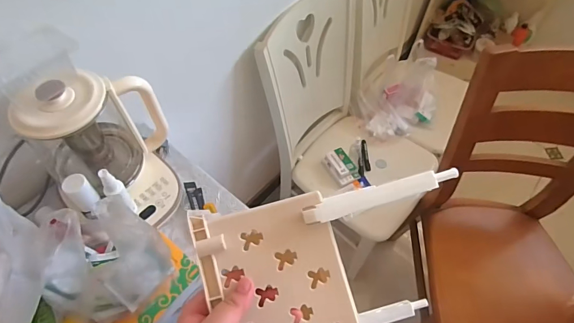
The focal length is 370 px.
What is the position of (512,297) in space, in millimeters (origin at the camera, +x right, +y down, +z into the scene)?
(633, 383, 1069)

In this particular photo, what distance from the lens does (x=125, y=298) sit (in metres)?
0.514

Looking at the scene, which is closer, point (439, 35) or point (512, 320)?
point (512, 320)

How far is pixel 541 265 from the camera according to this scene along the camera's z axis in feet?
3.699

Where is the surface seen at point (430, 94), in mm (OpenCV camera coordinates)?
(550, -257, 1419)

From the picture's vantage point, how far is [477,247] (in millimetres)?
1168

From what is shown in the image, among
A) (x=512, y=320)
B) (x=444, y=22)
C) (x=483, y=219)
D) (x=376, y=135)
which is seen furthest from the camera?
(x=444, y=22)

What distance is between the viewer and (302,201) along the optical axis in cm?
34.3

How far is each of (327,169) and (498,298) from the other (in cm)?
62.1

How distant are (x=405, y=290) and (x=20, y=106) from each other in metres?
1.410

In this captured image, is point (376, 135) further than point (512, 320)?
Yes

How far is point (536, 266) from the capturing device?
112.7 cm

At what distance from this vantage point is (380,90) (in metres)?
1.411

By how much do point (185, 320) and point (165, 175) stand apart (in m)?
0.412

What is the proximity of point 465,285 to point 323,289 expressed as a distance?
0.921m

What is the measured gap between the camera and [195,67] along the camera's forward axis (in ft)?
3.355

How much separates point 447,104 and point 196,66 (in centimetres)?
95.0

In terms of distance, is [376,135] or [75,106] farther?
[376,135]

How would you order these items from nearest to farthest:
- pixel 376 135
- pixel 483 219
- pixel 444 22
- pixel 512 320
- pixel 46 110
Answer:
pixel 46 110, pixel 512 320, pixel 483 219, pixel 376 135, pixel 444 22

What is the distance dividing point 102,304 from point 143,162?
24.7cm

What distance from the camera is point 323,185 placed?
1.282 meters

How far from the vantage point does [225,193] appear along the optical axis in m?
0.688

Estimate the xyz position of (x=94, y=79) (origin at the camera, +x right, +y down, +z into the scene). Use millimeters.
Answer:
(-274, -117, 510)
